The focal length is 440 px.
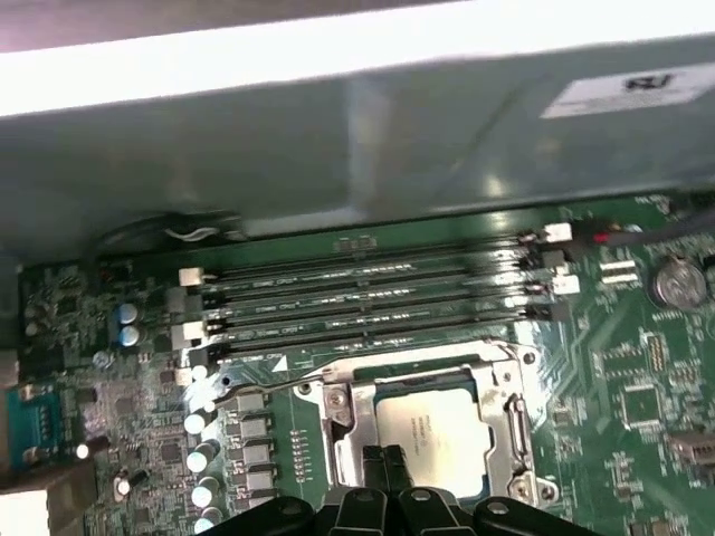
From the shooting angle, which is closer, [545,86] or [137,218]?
[545,86]

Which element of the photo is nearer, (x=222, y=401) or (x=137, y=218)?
(x=137, y=218)

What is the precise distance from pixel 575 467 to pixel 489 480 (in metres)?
0.04

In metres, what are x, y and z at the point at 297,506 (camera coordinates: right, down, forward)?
(-0.014, 0.055, 0.103)

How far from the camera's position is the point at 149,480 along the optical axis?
0.18 m

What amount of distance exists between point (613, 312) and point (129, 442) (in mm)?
209

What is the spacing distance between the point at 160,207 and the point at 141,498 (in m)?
0.12

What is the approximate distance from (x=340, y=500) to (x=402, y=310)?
90mm

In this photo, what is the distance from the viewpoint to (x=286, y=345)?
0.596 ft

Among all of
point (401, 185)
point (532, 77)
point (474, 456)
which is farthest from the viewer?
point (474, 456)

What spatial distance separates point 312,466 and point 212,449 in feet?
0.13

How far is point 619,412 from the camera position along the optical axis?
0.602ft

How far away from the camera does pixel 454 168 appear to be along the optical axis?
0.12m

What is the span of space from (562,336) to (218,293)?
0.14 m

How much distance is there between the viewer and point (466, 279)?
183 millimetres

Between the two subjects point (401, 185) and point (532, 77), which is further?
point (401, 185)

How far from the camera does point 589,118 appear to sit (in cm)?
9.3

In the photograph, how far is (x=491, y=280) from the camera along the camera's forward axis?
0.600 feet

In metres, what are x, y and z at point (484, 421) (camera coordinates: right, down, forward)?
(0.050, 0.059, 0.175)

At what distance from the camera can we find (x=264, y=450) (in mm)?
173

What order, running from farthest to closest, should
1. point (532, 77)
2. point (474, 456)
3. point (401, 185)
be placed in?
point (474, 456)
point (401, 185)
point (532, 77)

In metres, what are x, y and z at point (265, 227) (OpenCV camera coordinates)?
(-0.038, -0.019, 0.181)

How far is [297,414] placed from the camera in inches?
7.12
